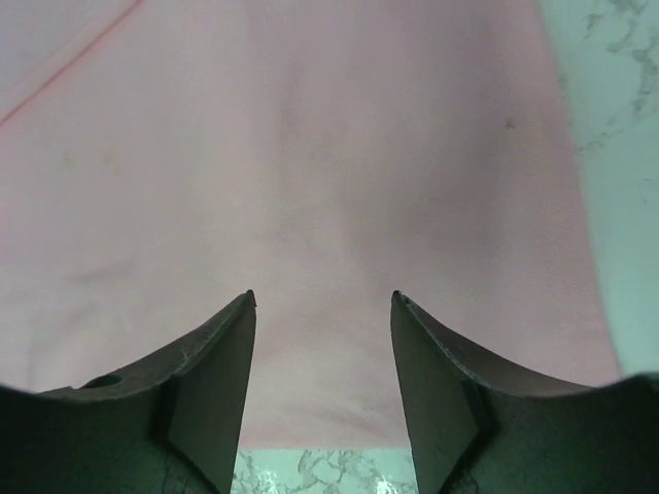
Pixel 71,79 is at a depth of 236 mm.
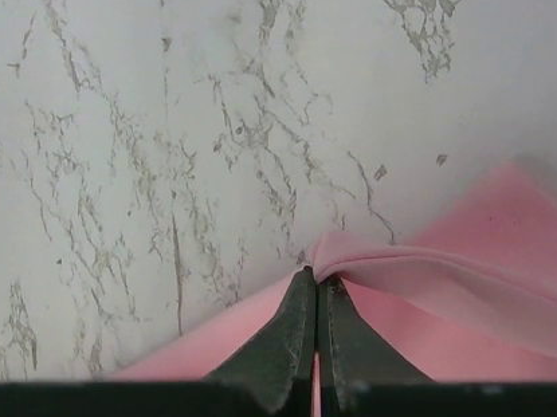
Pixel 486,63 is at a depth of 199 mm.
